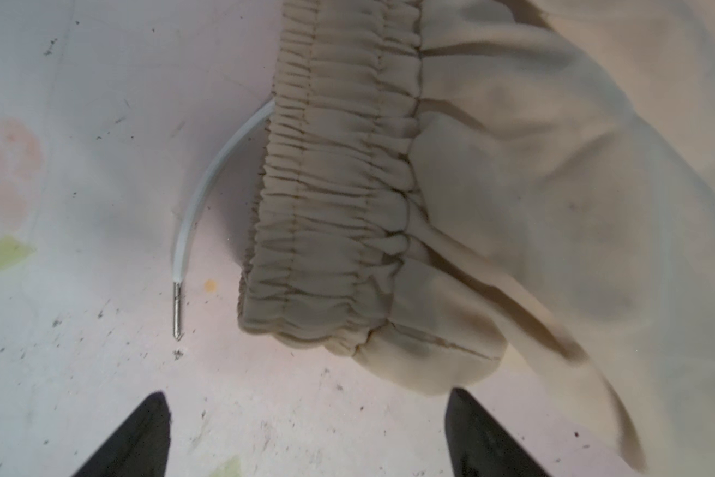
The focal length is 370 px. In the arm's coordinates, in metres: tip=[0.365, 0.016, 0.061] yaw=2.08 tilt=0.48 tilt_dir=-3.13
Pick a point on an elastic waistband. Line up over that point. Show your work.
Elastic waistband: pixel (338, 121)
Where the gripper would land: (276, 341)
Offset right in the picture ≈ 0.023 m
Offset up in the picture ≈ 0.073 m
Picture right, in the arm's axes = (cos(yaw), sin(yaw)) = (cos(2.08), sin(2.08)) = (-0.487, 0.873)
Picture up, in the arm's axes = (-sin(yaw), cos(yaw)) = (-0.873, -0.487)
Move = offset right * picture right + offset up * picture up = 0.023 * (-0.487, 0.873) + 0.073 * (-0.873, -0.487) = (-0.075, -0.015) m
Target = tip + move = (0.365, 0.016) + (-0.075, -0.015) = (0.290, 0.001) m
Distance to move = sqrt((-0.075)^2 + (-0.015)^2) = 0.076 m
Lined up before moving (within 0.02 m)? 0.076 >= 0.02, so no
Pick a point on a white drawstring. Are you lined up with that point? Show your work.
White drawstring: pixel (191, 204)
Where the gripper would land: (276, 341)
Offset right in the picture ≈ -0.029 m
Offset up in the picture ≈ 0.044 m
Picture right, in the arm's axes = (cos(yaw), sin(yaw)) = (cos(2.08), sin(2.08)) = (-0.487, 0.873)
Picture up, in the arm's axes = (-sin(yaw), cos(yaw)) = (-0.873, -0.487)
Move = offset right * picture right + offset up * picture up = -0.029 * (-0.487, 0.873) + 0.044 * (-0.873, -0.487) = (-0.024, -0.047) m
Target = tip + move = (0.365, 0.016) + (-0.024, -0.047) = (0.341, -0.031) m
Distance to move = sqrt((-0.024)^2 + (-0.047)^2) = 0.053 m
Lined up (within 0.02 m)? 0.053 >= 0.02, so no
